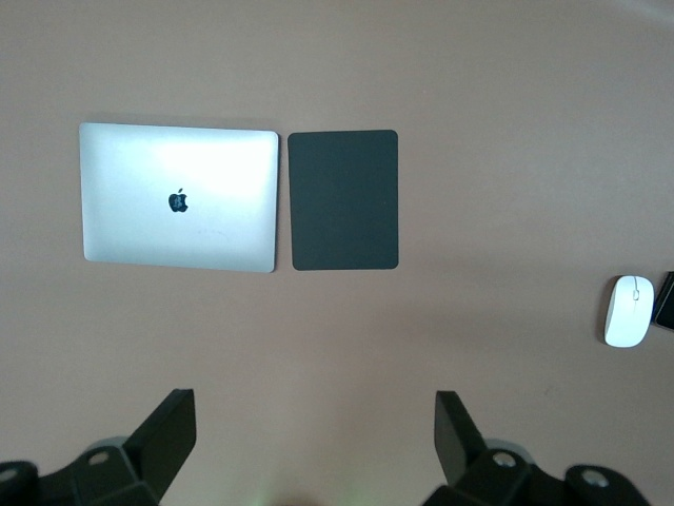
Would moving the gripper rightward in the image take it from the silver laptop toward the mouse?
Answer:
yes
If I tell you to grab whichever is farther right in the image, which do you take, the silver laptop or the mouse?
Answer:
the mouse
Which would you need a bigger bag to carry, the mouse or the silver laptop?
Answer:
the silver laptop
